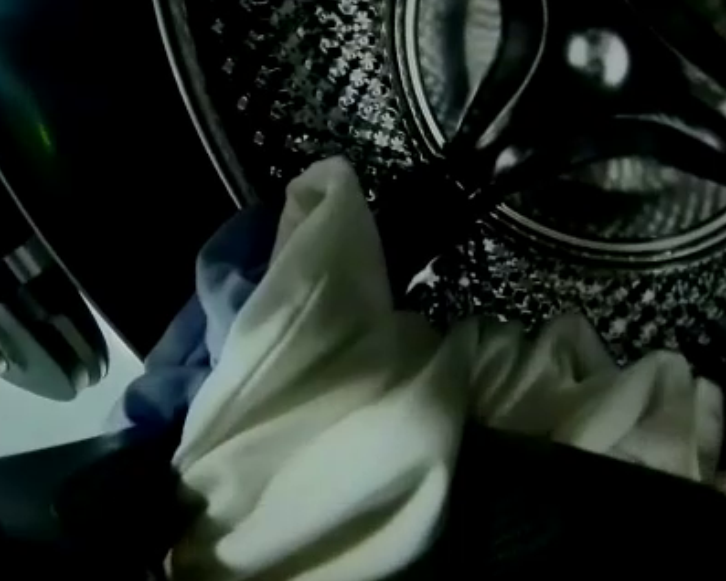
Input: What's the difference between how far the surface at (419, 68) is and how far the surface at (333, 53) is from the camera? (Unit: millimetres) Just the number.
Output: 59
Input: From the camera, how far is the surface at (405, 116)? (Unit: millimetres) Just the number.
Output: 354
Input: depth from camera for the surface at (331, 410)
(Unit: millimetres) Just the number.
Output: 71
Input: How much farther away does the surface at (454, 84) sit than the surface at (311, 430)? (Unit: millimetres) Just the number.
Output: 244
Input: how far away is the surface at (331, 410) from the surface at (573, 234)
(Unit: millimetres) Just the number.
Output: 421
